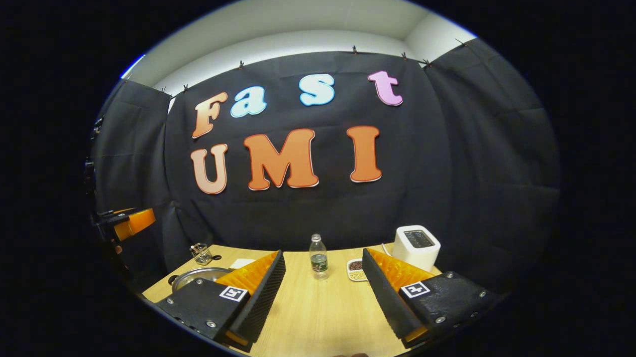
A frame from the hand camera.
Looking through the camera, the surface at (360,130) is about 28.4 inches away.
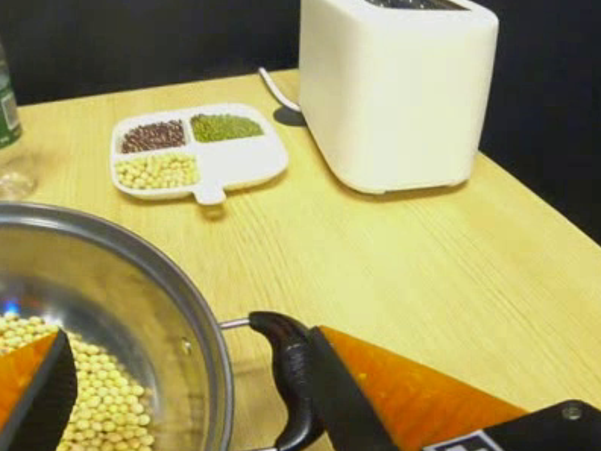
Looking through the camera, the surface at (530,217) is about 14.1 inches away.
